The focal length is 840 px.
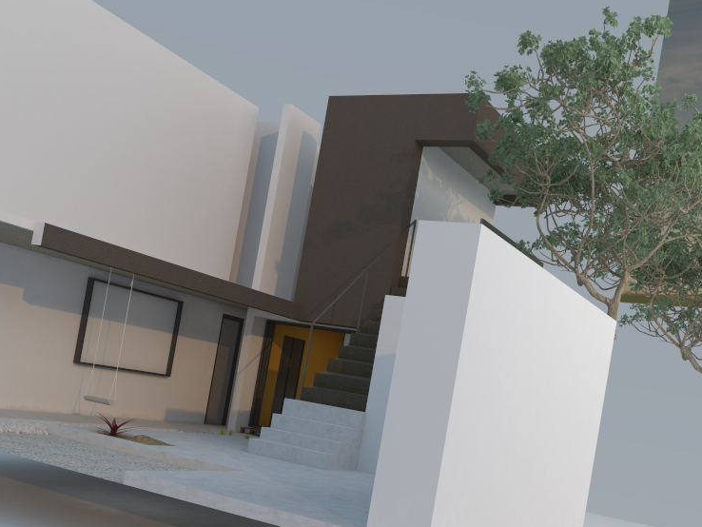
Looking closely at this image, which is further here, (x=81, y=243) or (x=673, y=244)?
(x=673, y=244)

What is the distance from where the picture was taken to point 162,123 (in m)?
13.8

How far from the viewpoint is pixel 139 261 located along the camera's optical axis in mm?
10851

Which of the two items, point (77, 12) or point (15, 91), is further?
point (77, 12)

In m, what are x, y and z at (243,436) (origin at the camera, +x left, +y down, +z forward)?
(1.78, 2.83, 13.68)

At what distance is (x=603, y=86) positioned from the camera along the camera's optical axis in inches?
393

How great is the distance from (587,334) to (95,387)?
782cm

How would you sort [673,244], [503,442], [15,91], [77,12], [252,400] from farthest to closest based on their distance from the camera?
[673,244]
[252,400]
[77,12]
[15,91]
[503,442]

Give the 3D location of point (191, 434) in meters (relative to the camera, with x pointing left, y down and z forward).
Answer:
(2.23, 2.38, 11.68)

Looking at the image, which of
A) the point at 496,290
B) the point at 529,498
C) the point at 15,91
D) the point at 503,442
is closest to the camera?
the point at 496,290

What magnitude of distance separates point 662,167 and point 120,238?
793 cm

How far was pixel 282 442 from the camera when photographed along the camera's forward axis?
407 inches

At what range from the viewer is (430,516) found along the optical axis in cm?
550

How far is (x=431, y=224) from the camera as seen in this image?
19.7ft

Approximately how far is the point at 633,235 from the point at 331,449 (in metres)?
5.23

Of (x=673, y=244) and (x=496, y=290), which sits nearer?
(x=496, y=290)

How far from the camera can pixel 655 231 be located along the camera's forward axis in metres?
17.1

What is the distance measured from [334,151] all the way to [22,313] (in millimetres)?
5494

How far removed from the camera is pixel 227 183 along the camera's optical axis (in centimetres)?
1523

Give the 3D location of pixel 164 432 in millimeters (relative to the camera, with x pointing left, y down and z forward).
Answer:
(2516, 2265, 11252)

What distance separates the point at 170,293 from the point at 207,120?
2.98 metres

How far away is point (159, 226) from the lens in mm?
13867

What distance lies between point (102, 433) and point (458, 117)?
23.0 ft
